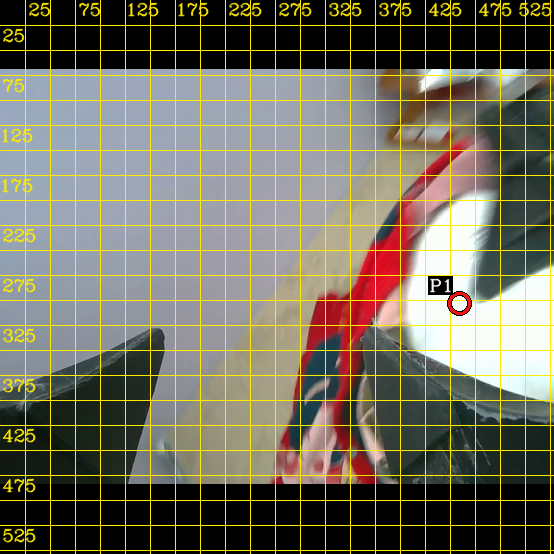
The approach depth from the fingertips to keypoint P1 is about 61 mm.
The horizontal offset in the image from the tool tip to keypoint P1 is 132 mm right.
